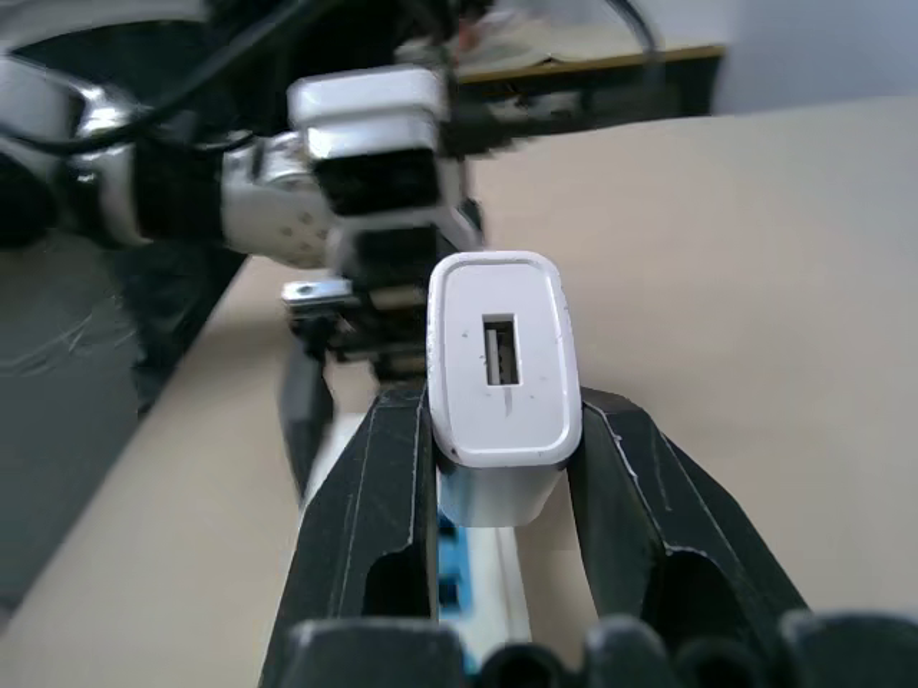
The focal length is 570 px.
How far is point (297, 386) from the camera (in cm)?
19.1
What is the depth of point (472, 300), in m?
0.092
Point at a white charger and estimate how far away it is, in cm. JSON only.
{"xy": [502, 359], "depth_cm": 9.1}
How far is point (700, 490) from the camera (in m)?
0.067
